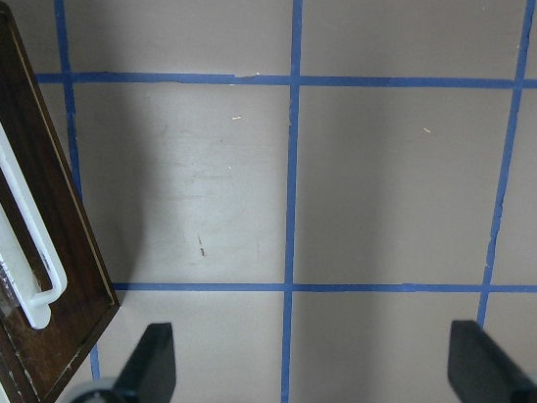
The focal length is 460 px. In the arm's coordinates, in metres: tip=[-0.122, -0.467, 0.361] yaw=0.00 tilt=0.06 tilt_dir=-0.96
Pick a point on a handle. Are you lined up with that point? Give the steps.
Handle: pixel (36, 300)
Spot straight below the gripper: (284, 173)
Offset right in the image ≈ -0.204 m
Offset up in the image ≈ -0.072 m
Image right, in the arm's axes = (cos(yaw), sin(yaw)) = (cos(0.00), sin(0.00)) = (1.000, 0.000)
Image up, in the arm's axes = (-sin(yaw), cos(yaw)) = (0.000, 1.000)
Move = offset right * image right + offset up * image up = -0.204 * (1.000, 0.000) + (-0.072) * (0.000, 1.000) = (-0.204, -0.072) m
Goal = tip + move = (-0.122, -0.467) + (-0.204, -0.072) = (-0.326, -0.539) m
Length of the move = sqrt((-0.204)^2 + (-0.072)^2) = 0.216 m
Lined up (within 0.02 m)? 0.216 >= 0.02, so no
